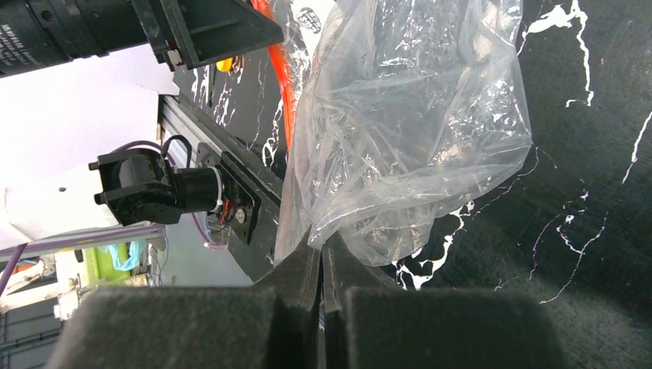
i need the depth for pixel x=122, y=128 ~0.661 m
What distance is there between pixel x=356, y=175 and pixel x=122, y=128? ~0.640 m
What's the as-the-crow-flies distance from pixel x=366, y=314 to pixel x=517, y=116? ~0.186 m
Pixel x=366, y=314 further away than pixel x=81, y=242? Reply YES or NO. NO
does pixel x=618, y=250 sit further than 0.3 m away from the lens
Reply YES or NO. NO
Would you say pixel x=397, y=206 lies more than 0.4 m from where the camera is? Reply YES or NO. NO
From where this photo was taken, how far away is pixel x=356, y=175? ~0.196 m
